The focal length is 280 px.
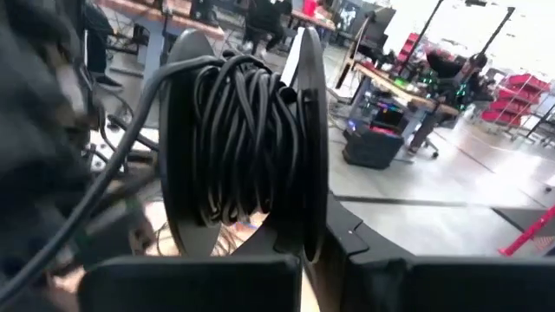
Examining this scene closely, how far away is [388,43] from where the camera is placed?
365.3 cm

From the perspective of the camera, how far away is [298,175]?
0.286ft

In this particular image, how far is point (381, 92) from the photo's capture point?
3.29 metres

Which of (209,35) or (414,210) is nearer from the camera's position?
(209,35)

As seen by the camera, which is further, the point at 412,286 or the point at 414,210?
the point at 414,210

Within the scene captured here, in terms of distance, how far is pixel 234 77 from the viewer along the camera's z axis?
0.297 feet

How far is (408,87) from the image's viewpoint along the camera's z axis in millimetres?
2986

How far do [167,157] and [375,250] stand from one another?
58 millimetres

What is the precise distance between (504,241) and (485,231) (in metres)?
0.17

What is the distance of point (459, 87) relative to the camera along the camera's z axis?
2.97m

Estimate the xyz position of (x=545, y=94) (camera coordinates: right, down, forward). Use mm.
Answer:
(4363, -950, 4486)

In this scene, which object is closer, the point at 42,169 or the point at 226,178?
the point at 226,178

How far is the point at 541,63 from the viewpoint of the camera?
13.315ft

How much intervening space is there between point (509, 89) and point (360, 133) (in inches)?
151.91

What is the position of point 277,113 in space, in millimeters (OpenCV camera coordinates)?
(0, -13, 90)

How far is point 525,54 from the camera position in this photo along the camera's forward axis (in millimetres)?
4103

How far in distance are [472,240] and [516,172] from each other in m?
2.72
